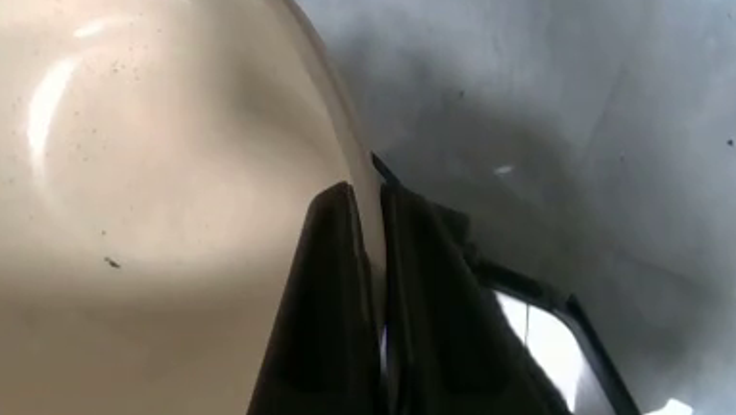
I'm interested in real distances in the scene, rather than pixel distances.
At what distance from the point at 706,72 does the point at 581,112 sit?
0.108m

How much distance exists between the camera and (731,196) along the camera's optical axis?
60.0 centimetres

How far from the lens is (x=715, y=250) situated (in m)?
0.613

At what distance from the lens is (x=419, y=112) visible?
0.657 metres

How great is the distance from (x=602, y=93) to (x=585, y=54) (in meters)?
0.040

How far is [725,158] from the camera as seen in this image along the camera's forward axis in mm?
594

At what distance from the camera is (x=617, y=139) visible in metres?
0.614

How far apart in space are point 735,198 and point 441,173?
27.0 centimetres

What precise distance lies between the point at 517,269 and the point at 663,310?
0.143 meters

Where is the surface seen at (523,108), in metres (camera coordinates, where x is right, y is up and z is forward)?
(0.151, 0.097, 0.630)

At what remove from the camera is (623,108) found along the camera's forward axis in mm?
607

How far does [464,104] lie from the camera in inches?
25.37

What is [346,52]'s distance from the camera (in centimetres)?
66.4

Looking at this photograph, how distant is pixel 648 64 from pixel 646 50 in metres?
0.012

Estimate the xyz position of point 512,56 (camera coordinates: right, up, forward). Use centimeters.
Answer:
(13.8, 14.6, 62.2)

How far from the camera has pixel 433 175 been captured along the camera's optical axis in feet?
2.190

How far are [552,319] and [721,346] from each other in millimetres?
301

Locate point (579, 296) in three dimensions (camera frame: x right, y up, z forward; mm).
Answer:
(214, -92, 655)
